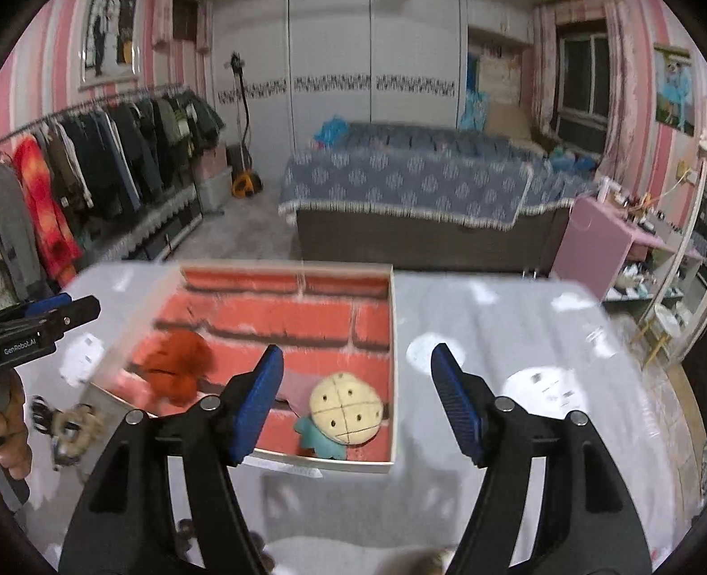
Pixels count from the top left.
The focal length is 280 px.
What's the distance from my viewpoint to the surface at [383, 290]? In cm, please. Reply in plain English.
The camera is 36.2 centimeters from the surface at [383, 290].
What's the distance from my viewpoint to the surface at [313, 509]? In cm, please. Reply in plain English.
The camera is 16.4 centimeters from the surface at [313, 509].
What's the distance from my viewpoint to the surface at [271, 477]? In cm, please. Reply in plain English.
The camera is 18.4 centimeters from the surface at [271, 477].
